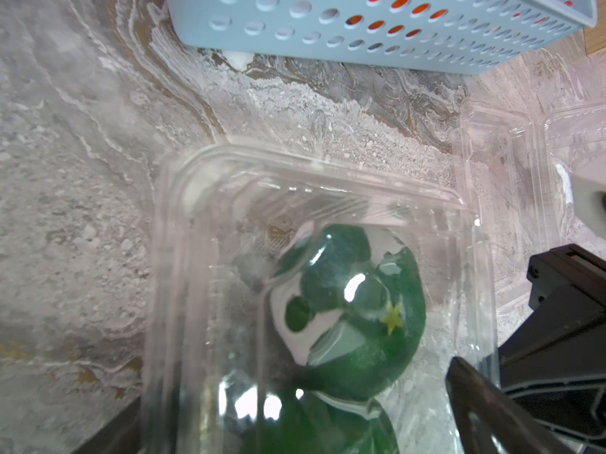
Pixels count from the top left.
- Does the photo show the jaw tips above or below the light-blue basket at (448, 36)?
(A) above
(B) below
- (B) below
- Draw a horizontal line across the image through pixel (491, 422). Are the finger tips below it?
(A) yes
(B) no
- (B) no
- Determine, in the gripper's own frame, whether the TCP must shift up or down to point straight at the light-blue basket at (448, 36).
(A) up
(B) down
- (A) up
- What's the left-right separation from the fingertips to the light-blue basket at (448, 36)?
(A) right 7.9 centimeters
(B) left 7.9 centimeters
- (A) right 7.9 centimeters
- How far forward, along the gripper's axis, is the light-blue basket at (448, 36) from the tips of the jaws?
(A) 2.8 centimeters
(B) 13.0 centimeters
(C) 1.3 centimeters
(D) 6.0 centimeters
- (B) 13.0 centimeters
